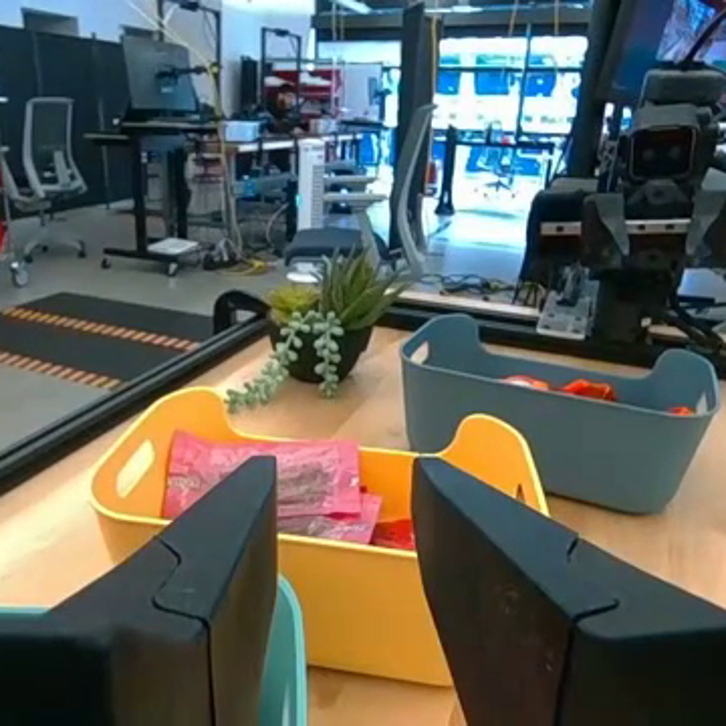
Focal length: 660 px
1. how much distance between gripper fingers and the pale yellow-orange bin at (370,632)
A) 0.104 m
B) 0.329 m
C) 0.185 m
C)
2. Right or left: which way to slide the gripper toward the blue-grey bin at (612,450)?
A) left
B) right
B)
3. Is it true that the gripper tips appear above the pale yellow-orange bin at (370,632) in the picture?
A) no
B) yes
B)
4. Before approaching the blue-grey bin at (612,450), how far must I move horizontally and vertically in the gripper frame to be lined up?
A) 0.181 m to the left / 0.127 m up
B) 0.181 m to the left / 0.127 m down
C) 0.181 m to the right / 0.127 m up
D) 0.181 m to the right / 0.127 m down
D)
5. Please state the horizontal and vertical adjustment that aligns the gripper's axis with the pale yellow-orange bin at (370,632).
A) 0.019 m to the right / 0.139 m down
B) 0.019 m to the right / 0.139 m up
A)
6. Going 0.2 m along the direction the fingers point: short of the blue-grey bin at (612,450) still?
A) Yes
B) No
A)
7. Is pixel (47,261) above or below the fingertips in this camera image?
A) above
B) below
A)
